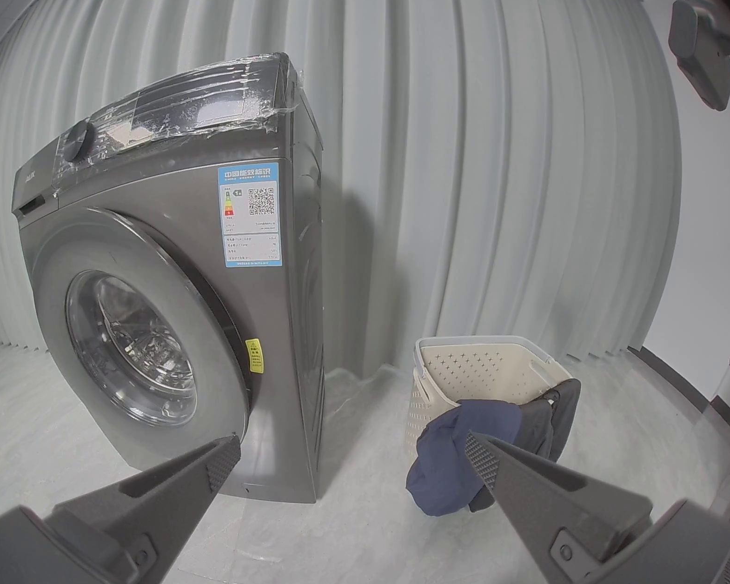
The depth at point (433, 412) is 18 inches.
The depth at point (241, 110) is 8 inches.
The depth at point (316, 427) is 20 inches.
The depth at point (534, 353) is 24 inches.
The depth at point (457, 242) is 35 inches.
The depth at point (298, 358) is 12 inches.
The depth at point (213, 123) is 8 inches.
